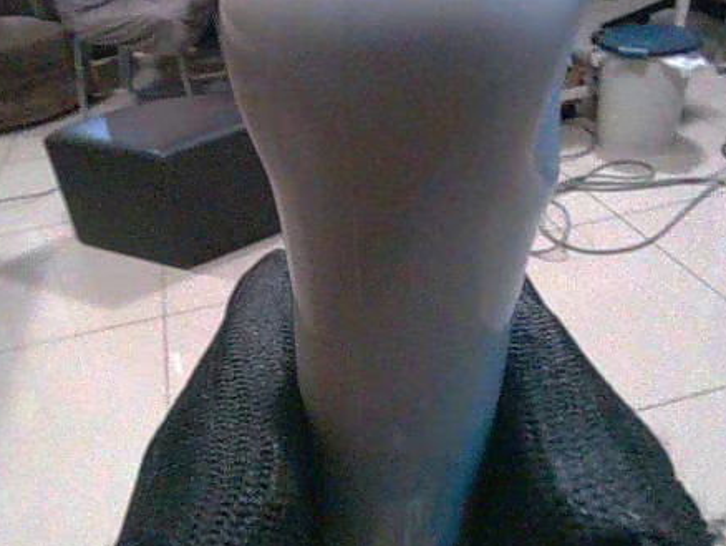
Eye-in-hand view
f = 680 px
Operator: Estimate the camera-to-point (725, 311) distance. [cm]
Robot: 123.4
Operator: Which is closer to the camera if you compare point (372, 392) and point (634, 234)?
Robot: point (372, 392)
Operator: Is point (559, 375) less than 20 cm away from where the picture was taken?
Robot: yes
